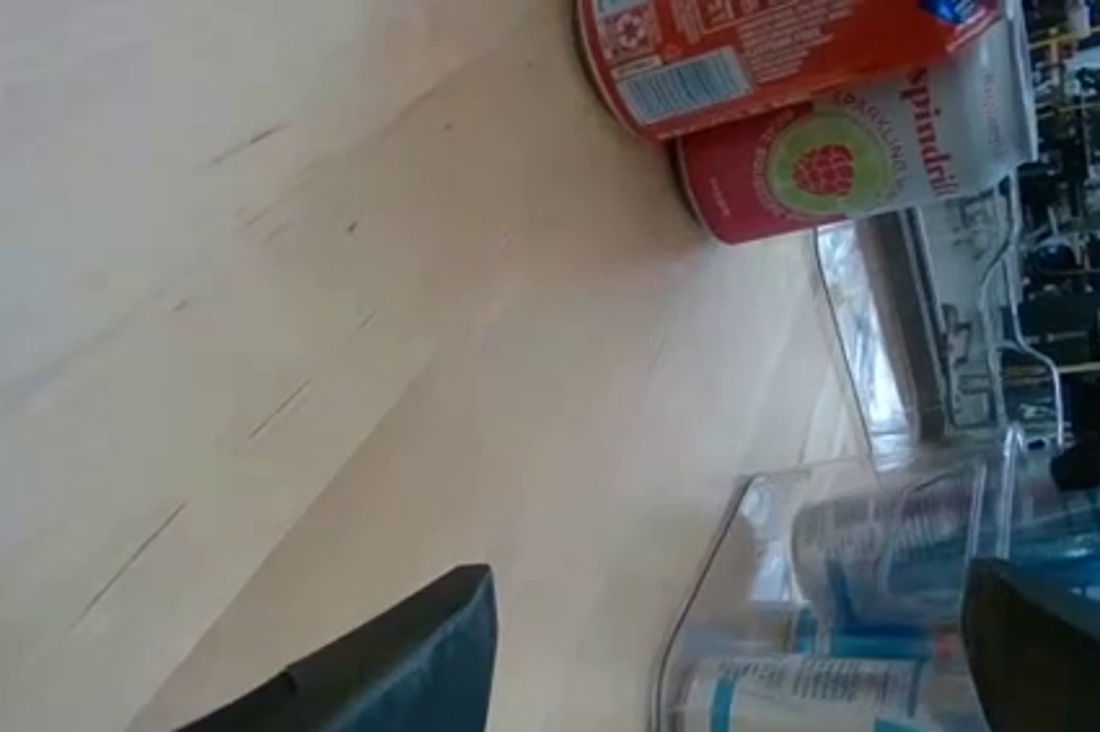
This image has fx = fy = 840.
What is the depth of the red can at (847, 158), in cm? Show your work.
Actual size ≈ 12.0 cm
Opposite edges: (696, 213), (1029, 92)
Apparent size = √((1029 − 696)² + (213 − 92)²) = 354 px
Depth = focal length × actual size / apparent size = 840 × 12.0 / 354 = 28.5 cm
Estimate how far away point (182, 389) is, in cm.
14.6
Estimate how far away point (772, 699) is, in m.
0.27
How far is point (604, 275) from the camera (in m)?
0.28
